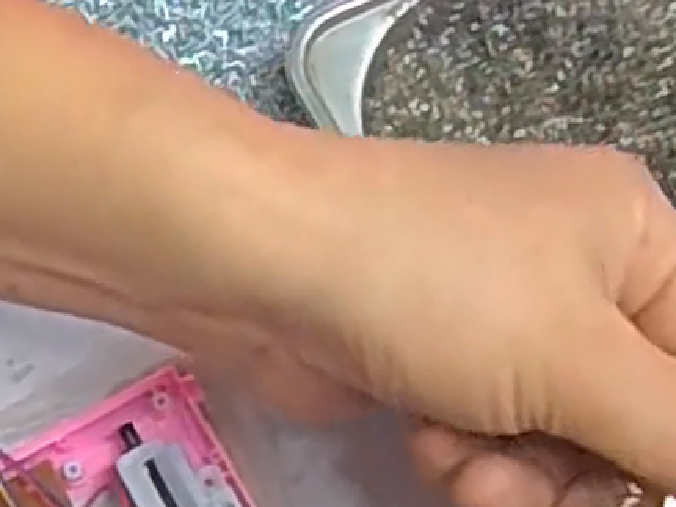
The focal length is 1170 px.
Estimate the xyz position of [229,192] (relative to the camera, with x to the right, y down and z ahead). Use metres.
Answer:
(-0.020, -0.011, 0.216)

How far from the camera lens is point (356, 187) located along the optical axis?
21.6 centimetres

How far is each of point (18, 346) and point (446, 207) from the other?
0.18 metres

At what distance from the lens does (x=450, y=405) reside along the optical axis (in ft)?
0.72

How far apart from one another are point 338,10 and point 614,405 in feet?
0.56

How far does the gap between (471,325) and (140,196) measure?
6.4 cm

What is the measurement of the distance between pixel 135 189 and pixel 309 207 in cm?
3.2

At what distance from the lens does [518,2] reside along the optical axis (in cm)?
34.5

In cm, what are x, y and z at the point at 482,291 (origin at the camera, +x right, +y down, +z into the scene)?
(2.5, 0.6, 21.1)

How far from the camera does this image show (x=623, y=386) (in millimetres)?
214

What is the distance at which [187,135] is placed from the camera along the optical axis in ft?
0.71

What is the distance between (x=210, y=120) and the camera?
21.8cm

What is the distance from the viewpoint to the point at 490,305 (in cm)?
21.0

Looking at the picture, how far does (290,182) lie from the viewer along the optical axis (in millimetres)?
217

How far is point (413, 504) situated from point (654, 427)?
139mm

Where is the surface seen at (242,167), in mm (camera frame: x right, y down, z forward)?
(-18, -16, 217)

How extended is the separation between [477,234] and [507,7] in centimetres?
15.1

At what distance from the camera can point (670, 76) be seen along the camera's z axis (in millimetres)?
326
